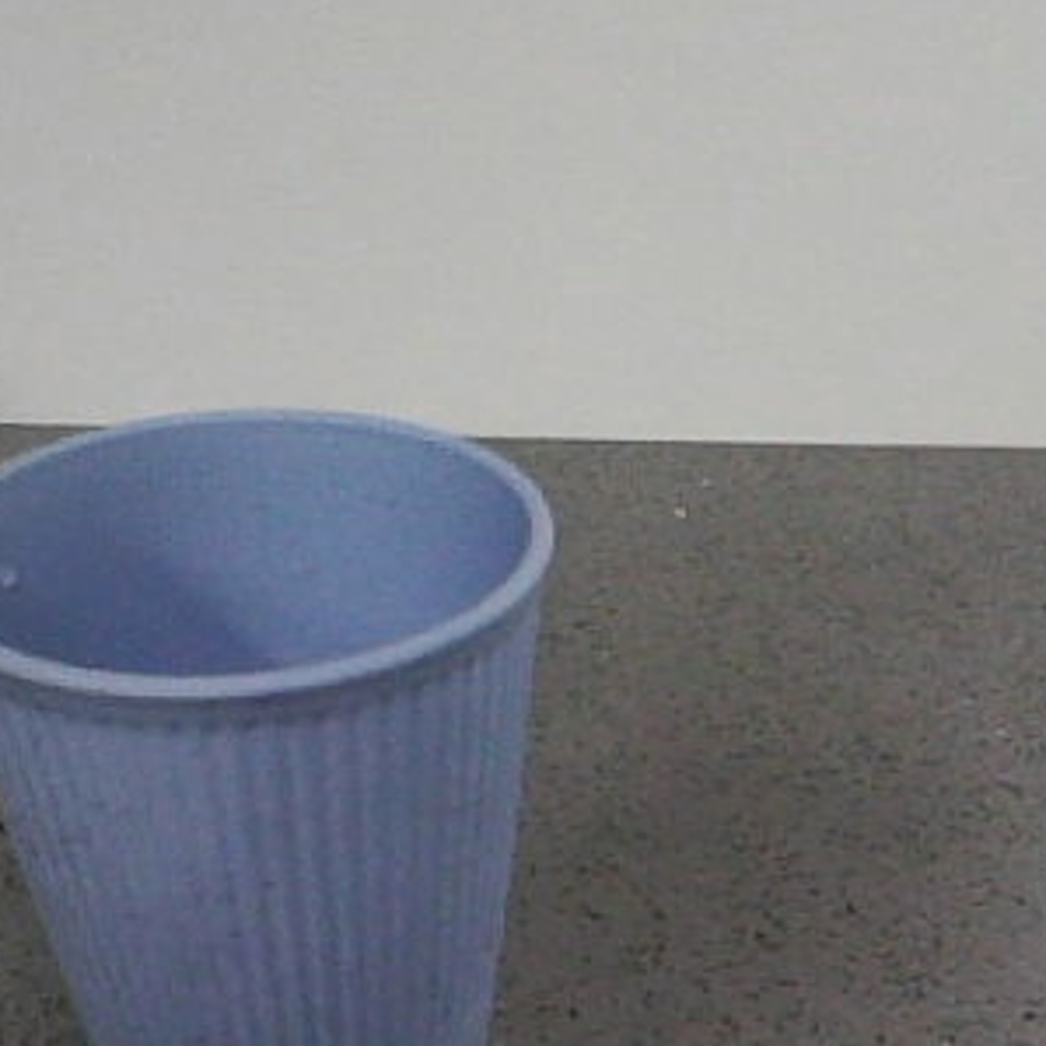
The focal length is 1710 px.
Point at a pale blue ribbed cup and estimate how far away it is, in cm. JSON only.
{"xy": [236, 638], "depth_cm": 27.4}
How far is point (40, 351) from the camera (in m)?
0.513
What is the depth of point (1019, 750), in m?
0.382
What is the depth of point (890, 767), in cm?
37.5
